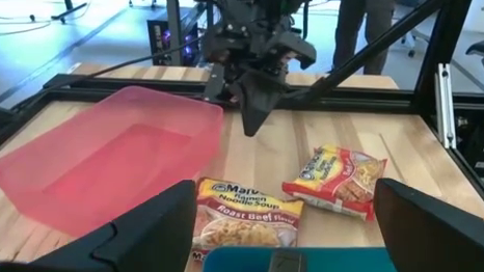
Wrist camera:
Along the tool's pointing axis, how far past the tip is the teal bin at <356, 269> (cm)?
16.0cm
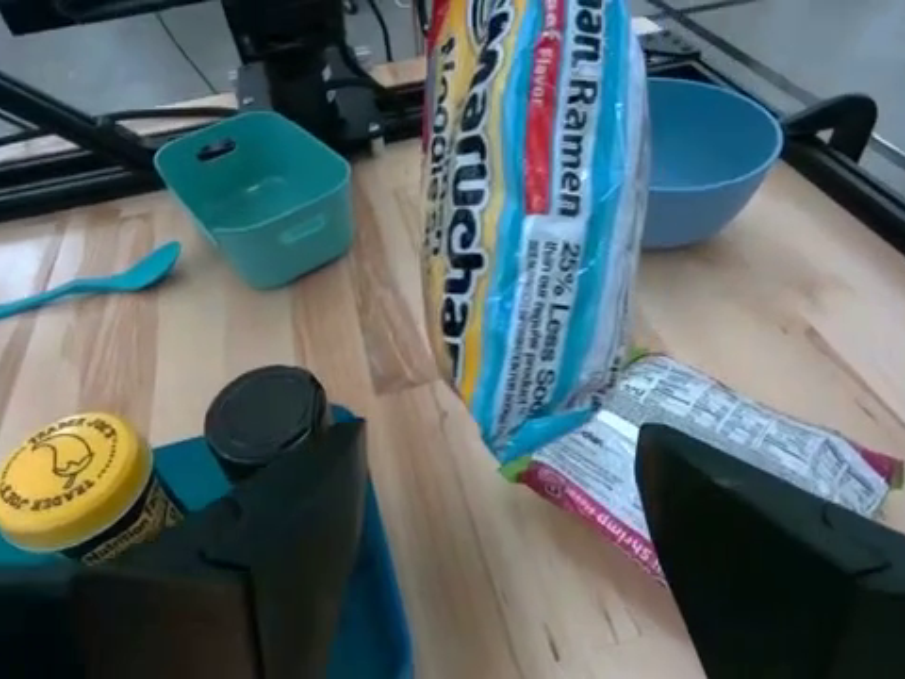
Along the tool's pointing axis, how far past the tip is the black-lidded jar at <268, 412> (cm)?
10.0cm
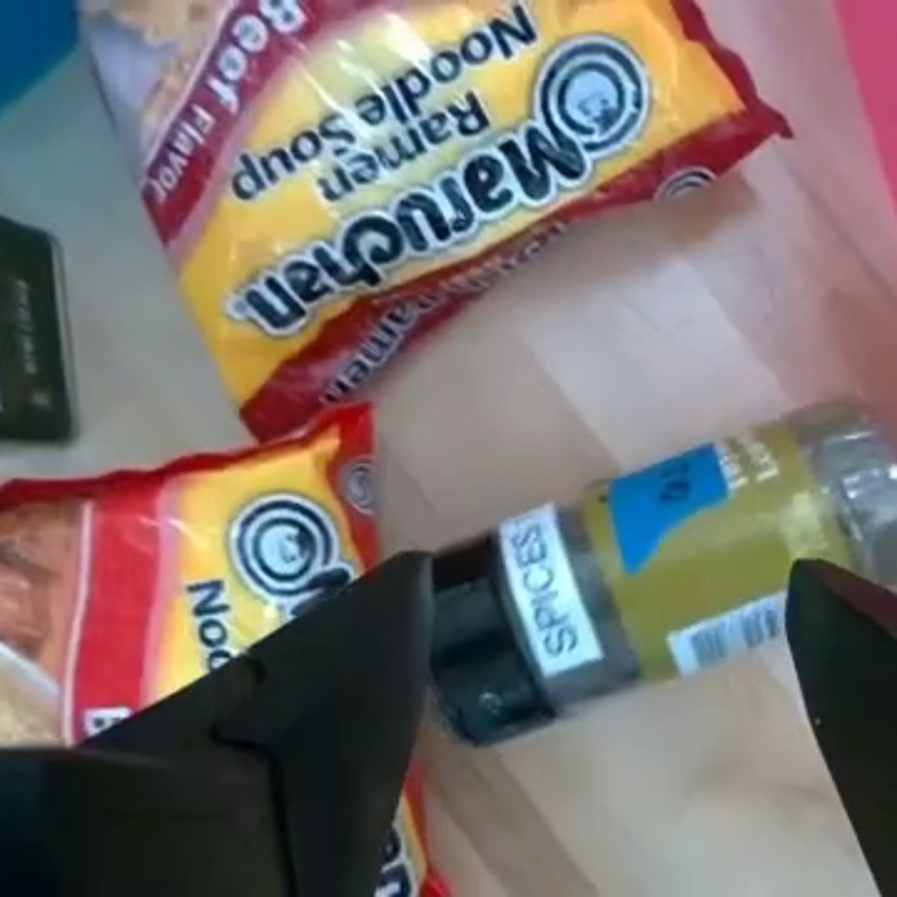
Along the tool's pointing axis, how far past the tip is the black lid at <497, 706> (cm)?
4.4cm
